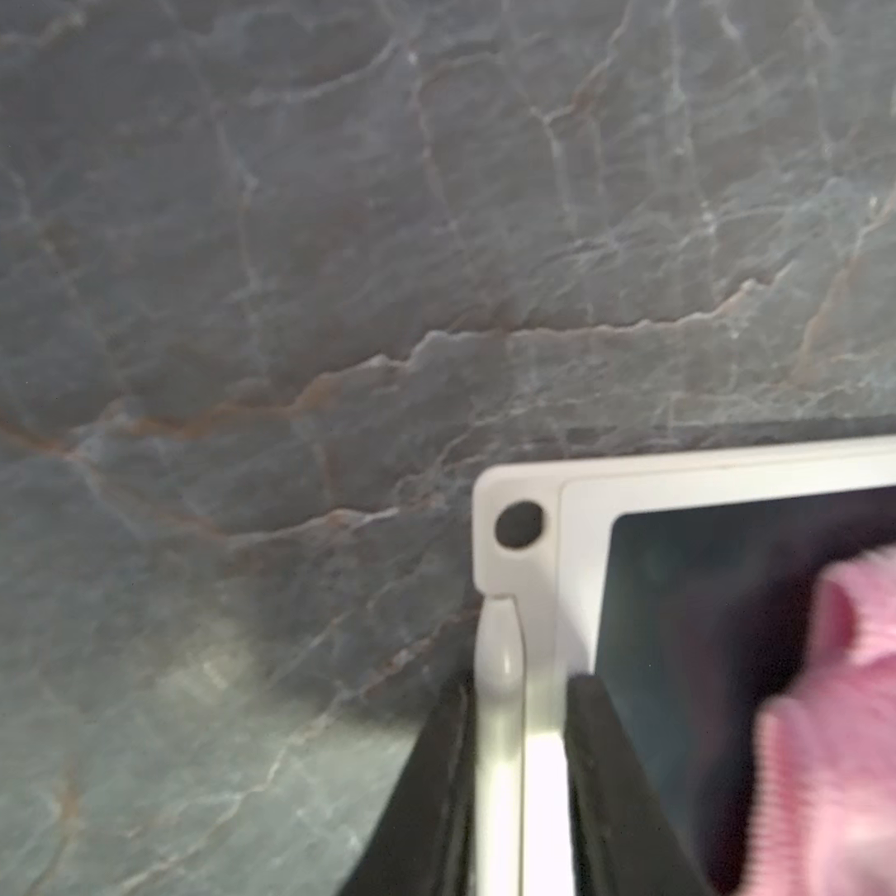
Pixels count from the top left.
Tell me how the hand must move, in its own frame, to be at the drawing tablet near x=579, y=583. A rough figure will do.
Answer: right by 1 cm / up by 2 cm / forward by 1 cm
